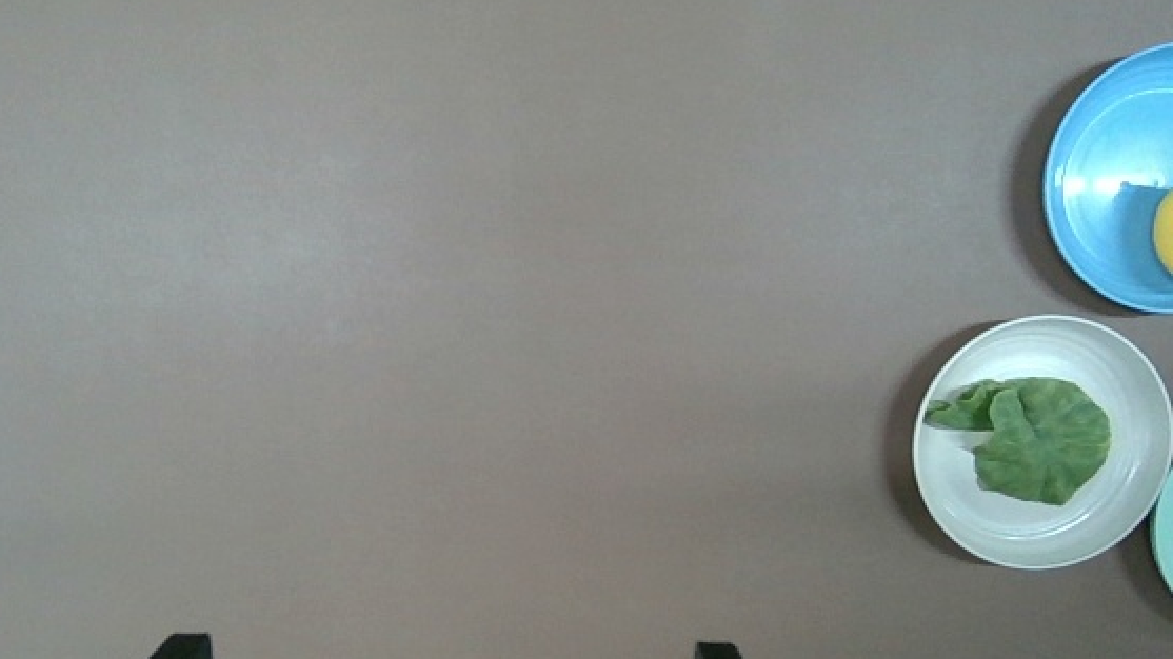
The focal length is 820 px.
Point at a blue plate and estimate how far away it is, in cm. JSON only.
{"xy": [1100, 175], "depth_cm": 62.1}
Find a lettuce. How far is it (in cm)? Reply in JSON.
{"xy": [1030, 438], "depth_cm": 63.2}
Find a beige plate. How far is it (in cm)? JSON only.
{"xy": [1047, 537], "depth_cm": 64.0}
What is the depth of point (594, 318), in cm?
64.6
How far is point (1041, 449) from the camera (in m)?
0.634
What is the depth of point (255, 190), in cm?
64.2
